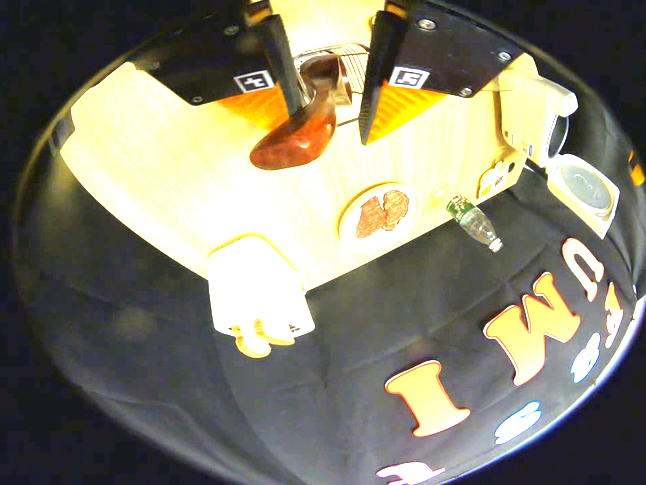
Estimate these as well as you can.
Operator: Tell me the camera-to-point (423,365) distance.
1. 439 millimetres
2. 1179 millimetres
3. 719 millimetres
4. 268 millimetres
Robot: 1
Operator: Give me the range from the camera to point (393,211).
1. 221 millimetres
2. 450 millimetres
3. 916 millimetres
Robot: 2
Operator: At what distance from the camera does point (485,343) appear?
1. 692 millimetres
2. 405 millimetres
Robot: 2
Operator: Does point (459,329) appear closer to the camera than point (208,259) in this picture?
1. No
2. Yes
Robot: 1
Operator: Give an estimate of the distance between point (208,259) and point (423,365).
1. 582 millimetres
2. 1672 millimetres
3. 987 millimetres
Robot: 1
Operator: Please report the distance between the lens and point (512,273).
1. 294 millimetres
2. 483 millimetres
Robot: 2
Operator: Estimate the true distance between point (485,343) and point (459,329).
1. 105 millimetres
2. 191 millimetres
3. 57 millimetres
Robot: 1
